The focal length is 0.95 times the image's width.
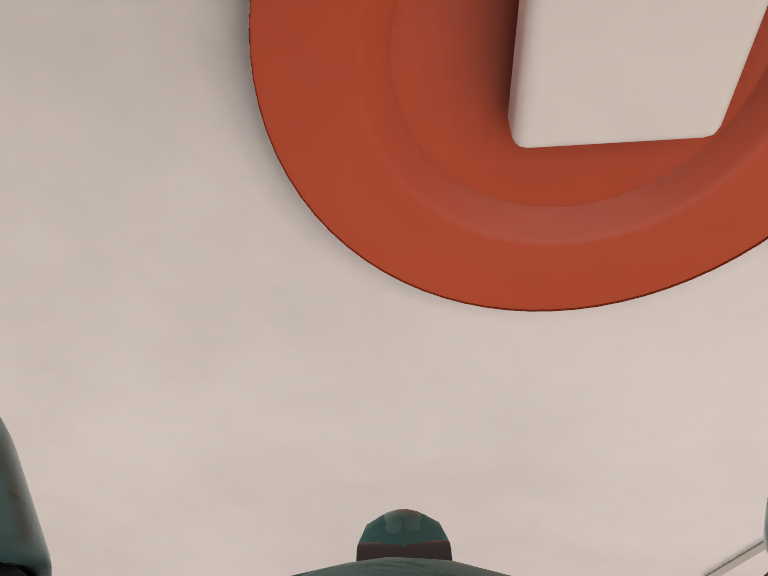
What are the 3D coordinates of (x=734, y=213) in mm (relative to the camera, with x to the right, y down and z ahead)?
(189, -40, 396)

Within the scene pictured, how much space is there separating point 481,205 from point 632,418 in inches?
9.50

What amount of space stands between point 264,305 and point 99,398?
15.4cm

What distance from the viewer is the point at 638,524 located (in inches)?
25.45

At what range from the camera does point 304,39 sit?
0.327 meters

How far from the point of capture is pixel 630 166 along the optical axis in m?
0.392

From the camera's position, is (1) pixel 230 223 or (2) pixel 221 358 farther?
(2) pixel 221 358

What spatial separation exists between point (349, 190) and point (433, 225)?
0.051 m

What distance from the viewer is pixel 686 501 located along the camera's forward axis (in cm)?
62.3

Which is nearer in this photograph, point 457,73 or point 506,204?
point 457,73

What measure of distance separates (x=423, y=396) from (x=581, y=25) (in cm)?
29.5

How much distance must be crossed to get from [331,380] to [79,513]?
27.5cm

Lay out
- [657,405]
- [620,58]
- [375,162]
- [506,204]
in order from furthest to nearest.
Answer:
1. [657,405]
2. [506,204]
3. [375,162]
4. [620,58]

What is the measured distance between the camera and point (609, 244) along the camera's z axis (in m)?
0.411

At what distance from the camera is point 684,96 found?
1.080 feet

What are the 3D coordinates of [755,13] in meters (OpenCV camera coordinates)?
(0.151, -0.112, 0.298)

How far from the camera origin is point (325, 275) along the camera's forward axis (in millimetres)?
446

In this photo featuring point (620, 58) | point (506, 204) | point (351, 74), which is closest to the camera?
point (620, 58)

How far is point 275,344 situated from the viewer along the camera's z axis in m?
0.485

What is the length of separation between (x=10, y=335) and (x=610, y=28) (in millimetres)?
402

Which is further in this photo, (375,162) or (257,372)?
(257,372)

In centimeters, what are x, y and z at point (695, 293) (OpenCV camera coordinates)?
(19.6, 0.3, 46.2)

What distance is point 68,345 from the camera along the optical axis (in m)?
0.482
